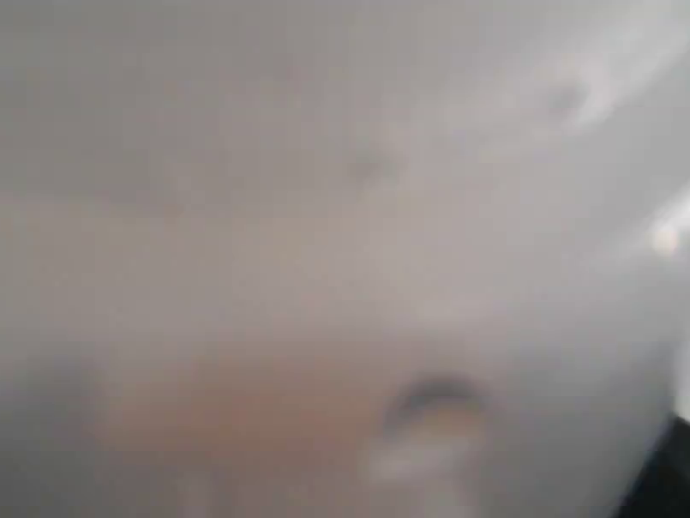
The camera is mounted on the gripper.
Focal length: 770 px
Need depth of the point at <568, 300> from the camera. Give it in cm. 23.9 centimeters.
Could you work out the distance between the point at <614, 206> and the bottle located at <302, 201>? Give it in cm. 10.4 centimeters.
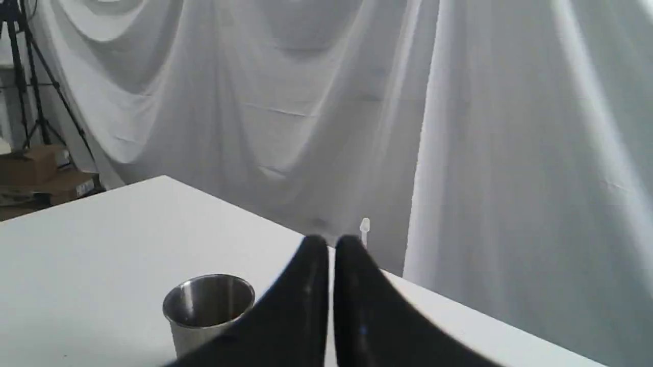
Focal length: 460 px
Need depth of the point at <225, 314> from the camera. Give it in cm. 47.2 centimeters.
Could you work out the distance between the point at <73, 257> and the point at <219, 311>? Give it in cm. 39.5 centimeters.
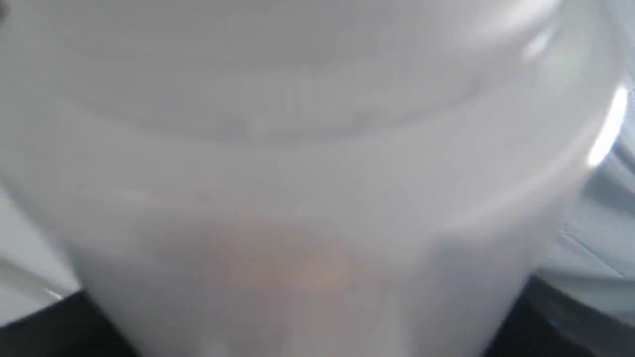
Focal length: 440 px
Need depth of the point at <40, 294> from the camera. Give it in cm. 30.6 centimeters.
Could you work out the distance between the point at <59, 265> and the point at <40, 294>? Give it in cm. 2.6 centimeters.
